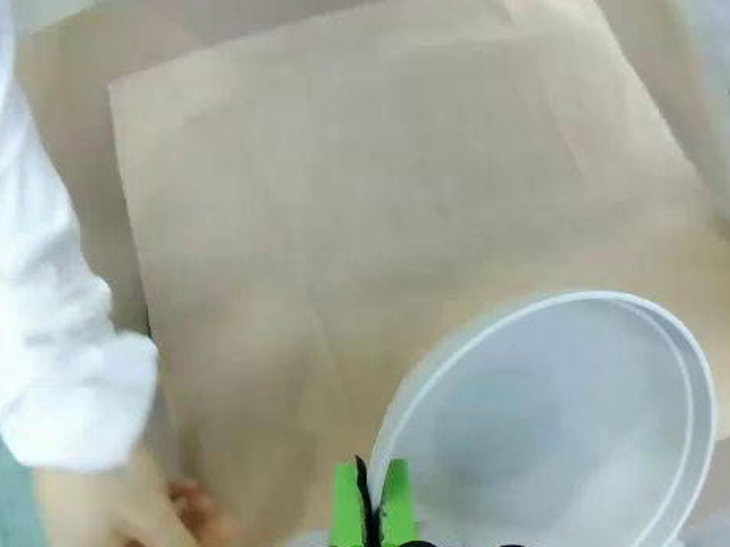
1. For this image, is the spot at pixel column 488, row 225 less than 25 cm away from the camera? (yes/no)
No
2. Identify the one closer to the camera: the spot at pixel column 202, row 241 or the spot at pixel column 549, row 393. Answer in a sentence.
Looking at the spot at pixel column 202, row 241 and the spot at pixel column 549, row 393, what sits nearer the lens is the spot at pixel column 549, row 393.
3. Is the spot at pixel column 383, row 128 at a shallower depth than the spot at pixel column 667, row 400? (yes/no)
No
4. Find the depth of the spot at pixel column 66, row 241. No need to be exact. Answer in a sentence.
From where the picture was taken, the spot at pixel column 66, row 241 is about 23 cm away.
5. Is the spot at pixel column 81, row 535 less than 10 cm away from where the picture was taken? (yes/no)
No
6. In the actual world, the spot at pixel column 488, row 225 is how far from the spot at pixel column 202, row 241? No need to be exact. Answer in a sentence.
Between the spot at pixel column 488, row 225 and the spot at pixel column 202, row 241, the distance is 20 cm.
